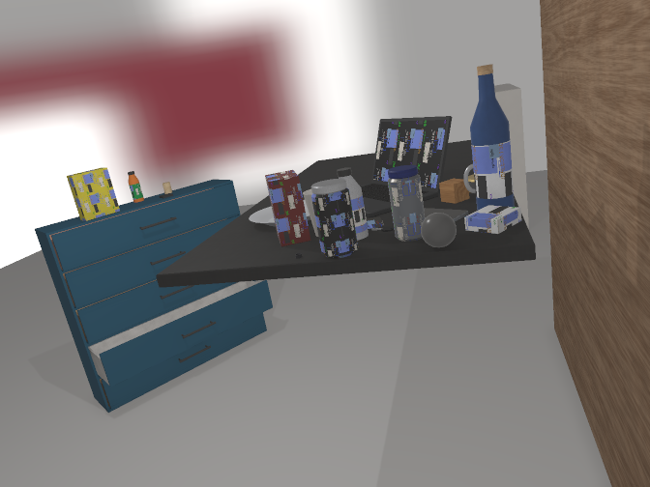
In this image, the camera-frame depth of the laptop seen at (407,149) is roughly 141.7 cm.
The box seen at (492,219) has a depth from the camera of 95.3 cm.
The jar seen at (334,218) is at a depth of 95.3 cm.
